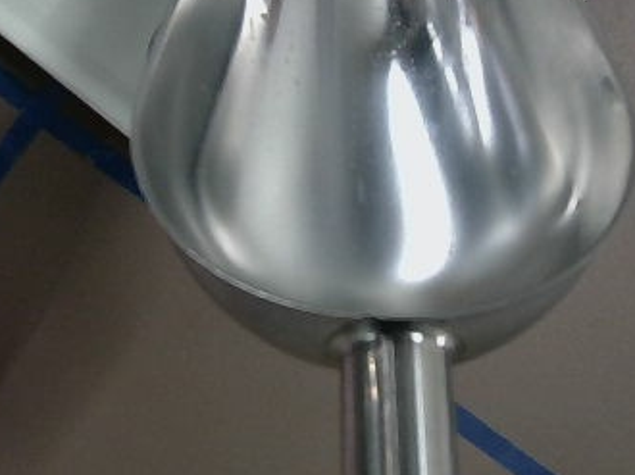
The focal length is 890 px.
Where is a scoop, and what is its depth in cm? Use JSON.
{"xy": [383, 133], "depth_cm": 17.1}
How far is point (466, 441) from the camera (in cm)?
36.2
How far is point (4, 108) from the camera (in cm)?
34.6
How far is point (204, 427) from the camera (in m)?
0.350
